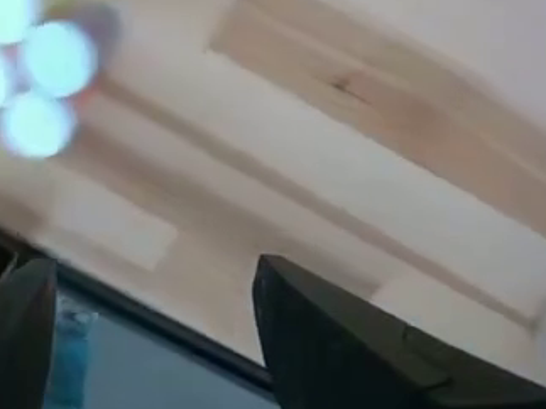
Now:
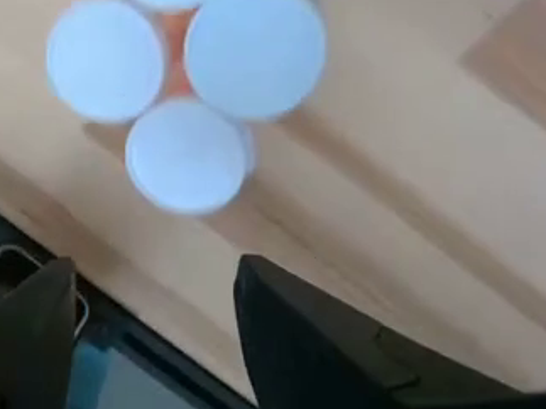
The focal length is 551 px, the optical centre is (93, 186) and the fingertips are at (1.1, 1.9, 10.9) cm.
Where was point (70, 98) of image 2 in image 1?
out of view
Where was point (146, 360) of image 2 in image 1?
[87, 298]
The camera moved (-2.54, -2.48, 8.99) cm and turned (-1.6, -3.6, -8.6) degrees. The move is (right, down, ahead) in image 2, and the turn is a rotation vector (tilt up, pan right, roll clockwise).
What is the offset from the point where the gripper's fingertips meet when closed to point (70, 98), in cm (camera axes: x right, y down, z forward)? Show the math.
Match in image 1: out of view, so can't triangulate
Estimated depth: about 12.3 cm
Right of the camera = (x - centre x) * depth / focal length = (70 - 93) * 12.3 / 551 = -0.5 cm
Down from the camera = (y - centre y) * depth / focal length = (98 - 186) * 12.3 / 551 = -2.0 cm
Offset = (right, down, depth) - fingertips = (-0.5, -2.0, 12.3) - (1.1, 1.9, 10.9) = (-1.6, -3.9, 1.4) cm
Between the fingers? no
